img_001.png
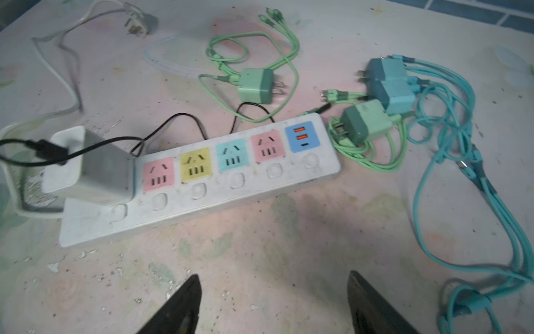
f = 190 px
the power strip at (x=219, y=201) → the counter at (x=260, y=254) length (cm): 7.0
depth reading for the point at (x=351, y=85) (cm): 28.4
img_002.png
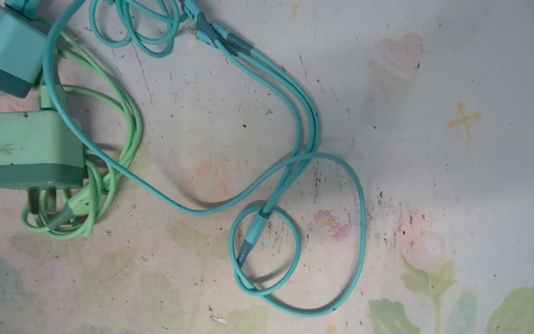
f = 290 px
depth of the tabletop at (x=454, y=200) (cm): 19.6
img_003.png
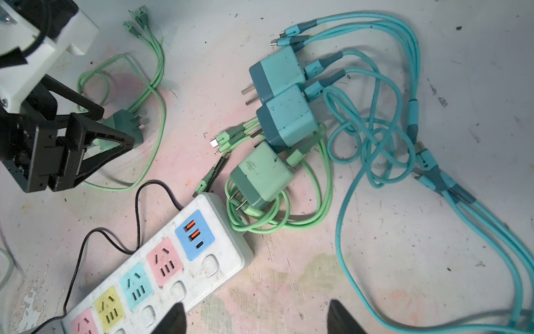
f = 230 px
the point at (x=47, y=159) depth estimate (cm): 17.6
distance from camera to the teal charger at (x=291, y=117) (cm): 20.5
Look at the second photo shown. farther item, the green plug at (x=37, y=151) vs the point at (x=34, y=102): point at (x=34, y=102)
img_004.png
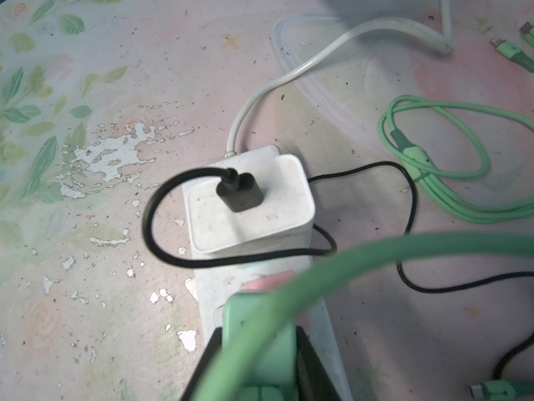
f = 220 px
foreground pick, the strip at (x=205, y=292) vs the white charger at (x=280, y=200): white charger
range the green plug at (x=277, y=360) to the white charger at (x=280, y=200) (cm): 5.4
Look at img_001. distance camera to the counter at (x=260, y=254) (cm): 20.6
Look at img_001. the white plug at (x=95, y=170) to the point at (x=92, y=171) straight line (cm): 0.3
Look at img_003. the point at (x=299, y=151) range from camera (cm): 20.2
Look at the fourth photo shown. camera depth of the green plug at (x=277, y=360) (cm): 7.2
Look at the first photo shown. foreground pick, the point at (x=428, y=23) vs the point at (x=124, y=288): point at (x=124, y=288)
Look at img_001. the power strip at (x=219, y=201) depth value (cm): 19.7
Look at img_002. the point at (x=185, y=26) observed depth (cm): 23.5
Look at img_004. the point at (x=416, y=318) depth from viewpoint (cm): 15.2
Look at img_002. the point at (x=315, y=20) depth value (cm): 22.7
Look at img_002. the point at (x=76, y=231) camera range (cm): 20.2
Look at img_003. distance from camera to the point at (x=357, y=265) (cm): 20.1
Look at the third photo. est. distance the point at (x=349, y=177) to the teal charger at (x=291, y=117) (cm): 7.4
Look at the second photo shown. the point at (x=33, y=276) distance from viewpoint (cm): 22.1
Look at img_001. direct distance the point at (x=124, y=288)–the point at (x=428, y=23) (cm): 57.2
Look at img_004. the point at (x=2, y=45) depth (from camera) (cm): 29.2
